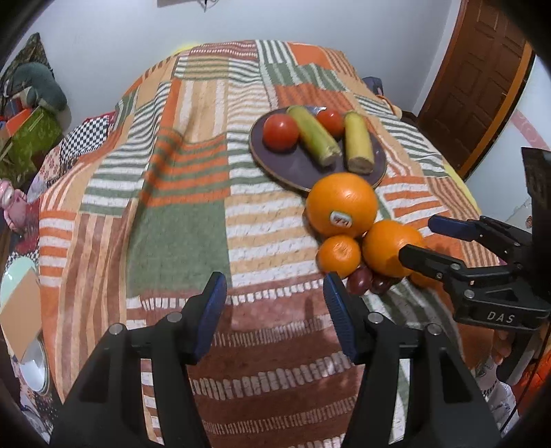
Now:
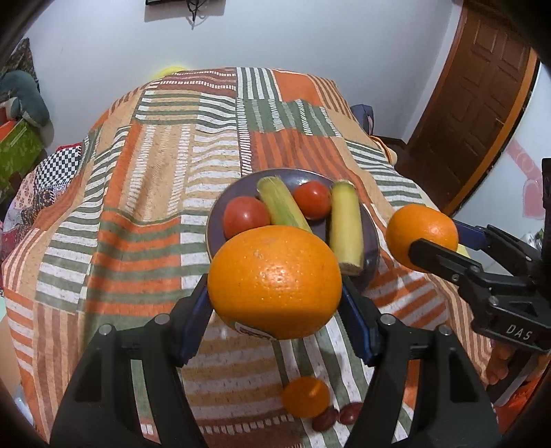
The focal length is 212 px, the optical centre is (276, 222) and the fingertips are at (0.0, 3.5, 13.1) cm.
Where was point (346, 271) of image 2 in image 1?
[360, 169]
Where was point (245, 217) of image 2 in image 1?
[281, 126]
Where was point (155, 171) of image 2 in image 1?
[198, 110]
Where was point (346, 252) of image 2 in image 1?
[358, 153]
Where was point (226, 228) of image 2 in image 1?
[266, 135]
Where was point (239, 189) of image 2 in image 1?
[272, 113]
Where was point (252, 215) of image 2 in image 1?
[287, 125]
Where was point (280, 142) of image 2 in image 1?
[300, 92]
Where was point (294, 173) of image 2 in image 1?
[314, 107]
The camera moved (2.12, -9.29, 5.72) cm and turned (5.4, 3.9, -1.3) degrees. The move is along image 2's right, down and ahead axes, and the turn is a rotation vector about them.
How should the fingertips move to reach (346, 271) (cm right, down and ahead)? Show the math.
Match in image 1: (360, 169)
Lens distortion: too large to triangulate
Estimated depth ≈ 20.3 cm
Right of the camera ≈ 7.1 cm
Down from the camera ≈ 5.0 cm
From the fingertips = (right, down, depth) - fingertips = (7.1, 5.0, 20.3) - (0.0, 3.5, 13.1) = (7.1, 1.5, 7.2) cm
If I closed now, would that point be between the fingertips? no
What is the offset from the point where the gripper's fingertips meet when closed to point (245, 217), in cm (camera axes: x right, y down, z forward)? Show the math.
Match in image 1: (281, 126)
Lens distortion: too large to triangulate
Estimated depth ≈ 19.7 cm
Right of the camera = (x - centre x) × depth / focal length = (245 - 276) × 19.7 / 212 = -2.9 cm
Down from the camera = (y - centre y) × depth / focal length = (217 - 222) × 19.7 / 212 = -0.5 cm
From the fingertips = (right, down, depth) - fingertips = (-2.9, -0.5, 19.7) - (0.0, 3.5, 13.1) = (-2.9, -4.0, 6.6) cm
If I closed now, would that point be between the fingertips? no
